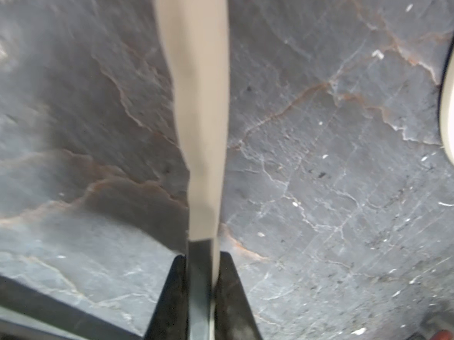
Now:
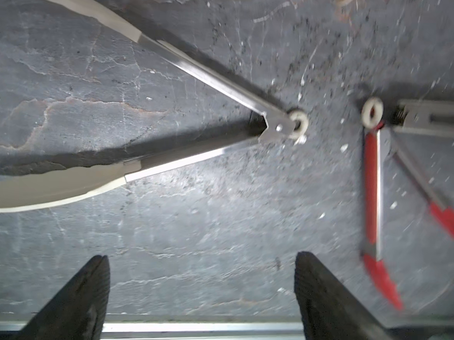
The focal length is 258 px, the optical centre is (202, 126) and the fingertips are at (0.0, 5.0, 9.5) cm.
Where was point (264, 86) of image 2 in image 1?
[381, 271]
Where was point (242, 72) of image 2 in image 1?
[378, 250]
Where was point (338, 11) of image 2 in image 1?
out of view
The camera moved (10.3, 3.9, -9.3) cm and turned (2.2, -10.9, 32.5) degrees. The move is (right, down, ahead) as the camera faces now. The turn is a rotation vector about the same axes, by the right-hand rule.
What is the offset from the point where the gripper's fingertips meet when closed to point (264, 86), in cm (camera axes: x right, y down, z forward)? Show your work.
In image 1: (381, 271)
Lens distortion: small
With the camera's turn undone = (381, 271) rotated by (-2.2, 10.9, -32.5) degrees = (538, 153)
Parallax in x = 538 − 264 = 274 px
Pixels from centre = 538 − 202 = 336 px
Depth = (focal length × move right − pixels from centre × move ahead) / parallax = (258 × 10.3 − 336 × (-9.3)) / 274 = (2657.4 − (-3124.8)) / 274 = 5782.2 / 274 = 21.1 cm
Right of the camera ≈ 5.1 cm
Down from the camera ≈ -3.1 cm
From the fingertips = (right, down, depth) − fingertips = (5.1, -3.1, 21.1) − (0.0, 5.0, 9.5) = (5.1, -8.1, 11.6) cm
Between the fingers? no
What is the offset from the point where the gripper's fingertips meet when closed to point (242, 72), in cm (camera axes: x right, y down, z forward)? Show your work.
In image 1: (378, 250)
Lens distortion: small
With the camera's turn undone = (378, 250) rotated by (-2.2, 10.9, -32.5) degrees = (518, 133)
Parallax in x = 518 − 242 = 276 px
Pixels from centre = 518 − 202 = 316 px
Depth = (focal length × move right − pixels from centre × move ahead) / parallax = (258 × 10.3 − 316 × (-9.3)) / 276 = (2657.4 − (-2938.8)) / 276 = 5596.2 / 276 = 20.3 cm
Right of the camera ≈ 3.2 cm
Down from the camera ≈ -3.9 cm
From the fingertips = (right, down, depth) − fingertips = (3.2, -3.9, 20.3) − (0.0, 5.0, 9.5) = (3.2, -8.9, 10.8) cm
Between the fingers? no
